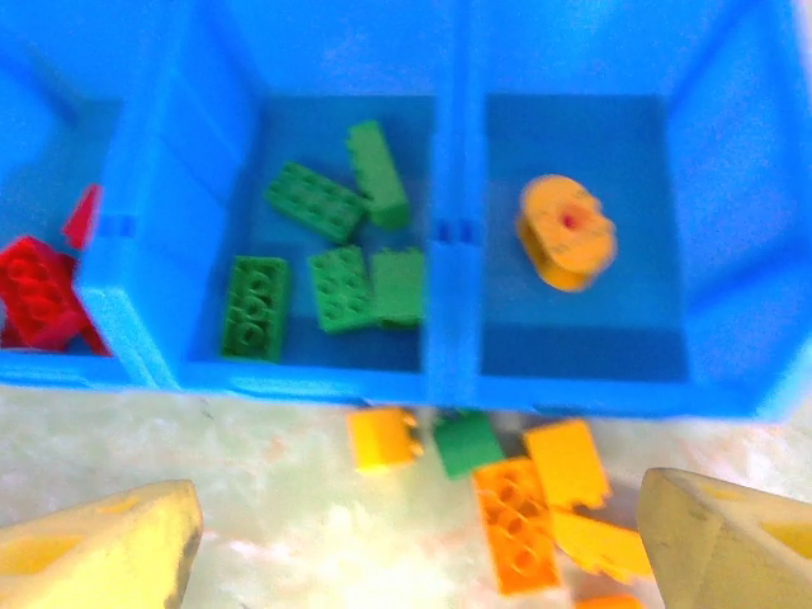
If an object sitting exactly at the photo's centre swapped places with the single-stud orange brick located at (562, 451), which way would that object move, left or right? right
If the robot's rightward approach in the camera view was meant to end in line with the single-stud orange brick located at (562, 451), which error did it make, stopped short or overshot? stopped short
Hooking the smooth-faced orange block located at (599, 546) and towing it rightward across the picture would take it which way, toward the centre or away from the centre? away from the centre
For the smooth-faced orange block located at (599, 546) to switch to the other side of the gripper, must it move left or right in the camera's view? left
